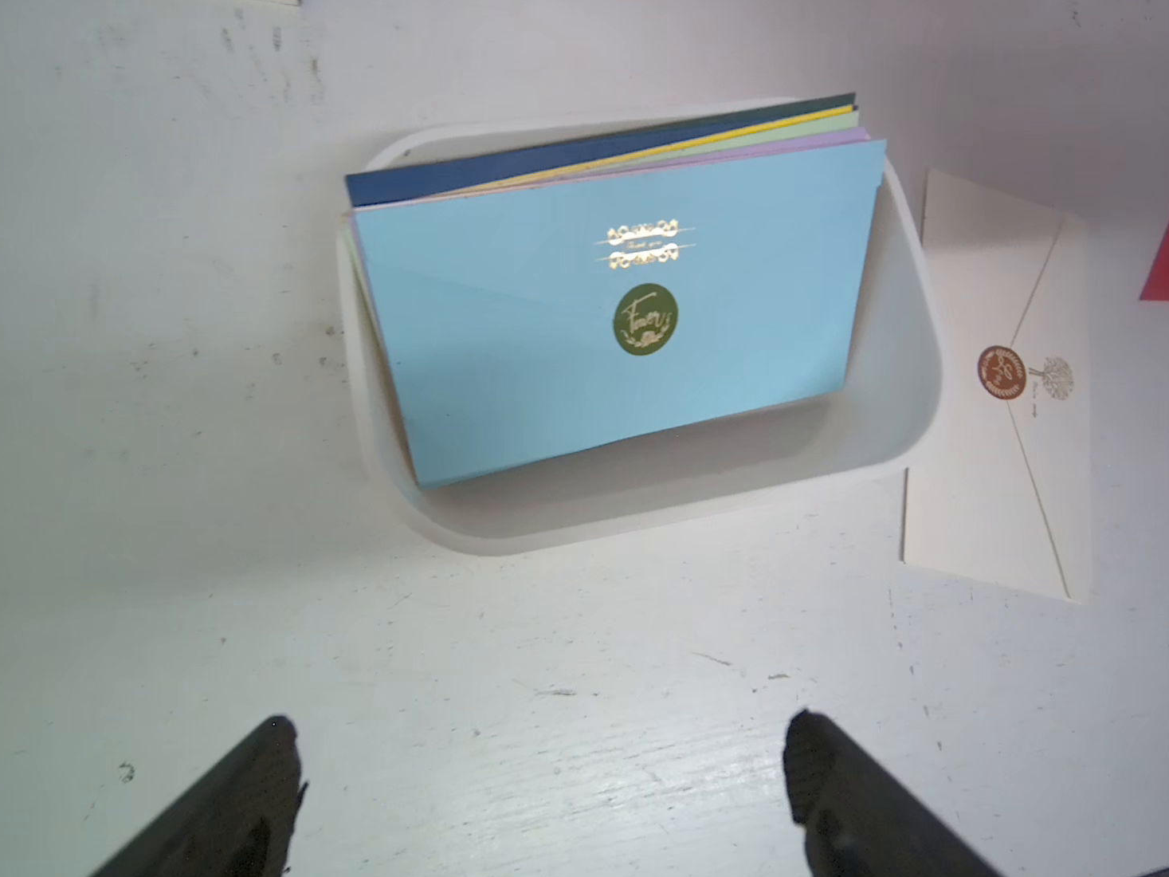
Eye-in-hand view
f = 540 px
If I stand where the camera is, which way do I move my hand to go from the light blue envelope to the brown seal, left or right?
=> right
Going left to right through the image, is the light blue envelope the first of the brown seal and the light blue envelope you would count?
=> yes
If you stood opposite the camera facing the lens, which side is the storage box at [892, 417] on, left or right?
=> left
